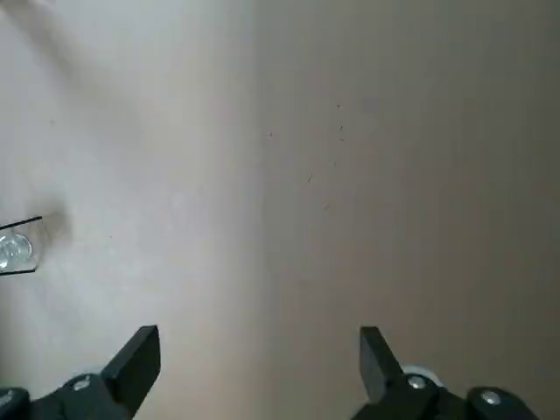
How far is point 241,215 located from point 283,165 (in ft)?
0.370

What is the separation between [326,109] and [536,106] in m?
0.324

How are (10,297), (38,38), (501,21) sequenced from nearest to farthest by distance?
1. (501,21)
2. (38,38)
3. (10,297)

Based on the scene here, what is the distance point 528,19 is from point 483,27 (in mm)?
64

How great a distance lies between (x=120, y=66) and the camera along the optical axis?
58.5 cm

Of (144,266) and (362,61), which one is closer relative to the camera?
(362,61)

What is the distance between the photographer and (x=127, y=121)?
1.957ft

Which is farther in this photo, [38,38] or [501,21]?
[38,38]

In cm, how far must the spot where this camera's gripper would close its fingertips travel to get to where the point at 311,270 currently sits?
44.5

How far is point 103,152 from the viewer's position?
23.94 inches

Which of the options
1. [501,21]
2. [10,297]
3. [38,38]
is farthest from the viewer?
[10,297]

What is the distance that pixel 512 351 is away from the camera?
574 millimetres

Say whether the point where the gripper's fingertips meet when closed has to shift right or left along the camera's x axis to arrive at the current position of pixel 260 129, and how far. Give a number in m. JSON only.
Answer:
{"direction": "left", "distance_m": 0.027}

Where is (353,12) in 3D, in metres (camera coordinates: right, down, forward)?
(0.115, -0.315, 0.532)

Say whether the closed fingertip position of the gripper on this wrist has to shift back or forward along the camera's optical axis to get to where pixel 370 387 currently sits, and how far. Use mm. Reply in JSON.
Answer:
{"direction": "back", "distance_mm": 38}

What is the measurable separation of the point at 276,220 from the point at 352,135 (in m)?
0.193

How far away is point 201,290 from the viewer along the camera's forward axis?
2.035 feet

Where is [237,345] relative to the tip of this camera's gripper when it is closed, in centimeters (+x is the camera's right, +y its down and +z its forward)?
(-7.2, 19.3, 47.0)

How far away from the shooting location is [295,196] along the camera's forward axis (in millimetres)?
581

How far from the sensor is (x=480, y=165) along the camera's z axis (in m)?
0.543

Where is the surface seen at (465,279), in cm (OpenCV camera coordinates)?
(31.1, 11.5, 56.7)

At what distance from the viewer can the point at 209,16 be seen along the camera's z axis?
557 mm

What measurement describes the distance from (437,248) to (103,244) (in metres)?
0.598

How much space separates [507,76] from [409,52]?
0.508ft

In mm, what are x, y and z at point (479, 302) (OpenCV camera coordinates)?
(337, 154, 570)

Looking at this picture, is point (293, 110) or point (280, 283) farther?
point (280, 283)

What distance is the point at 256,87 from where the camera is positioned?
56.5 centimetres
